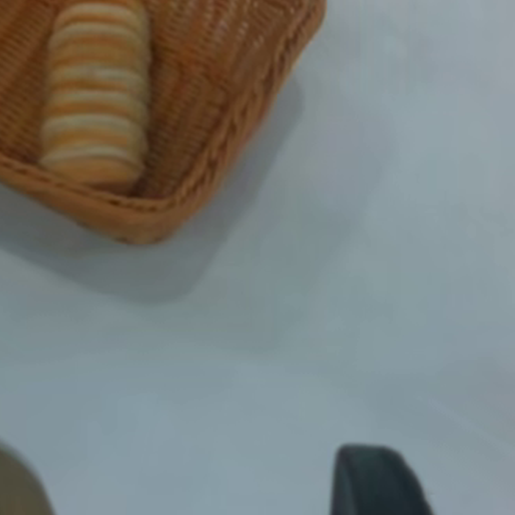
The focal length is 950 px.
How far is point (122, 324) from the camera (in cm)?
54.0
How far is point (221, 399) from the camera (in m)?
0.521
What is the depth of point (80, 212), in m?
0.495
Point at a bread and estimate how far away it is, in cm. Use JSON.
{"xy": [93, 135], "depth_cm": 53.1}
